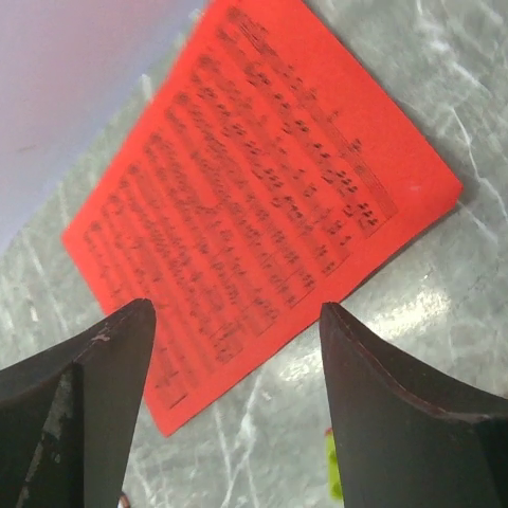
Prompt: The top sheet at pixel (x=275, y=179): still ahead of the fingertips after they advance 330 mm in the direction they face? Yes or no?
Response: No.

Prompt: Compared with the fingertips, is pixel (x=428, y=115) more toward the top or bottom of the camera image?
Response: Top.

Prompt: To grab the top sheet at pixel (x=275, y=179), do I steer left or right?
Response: Right.

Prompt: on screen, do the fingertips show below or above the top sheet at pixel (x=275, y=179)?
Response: Below.

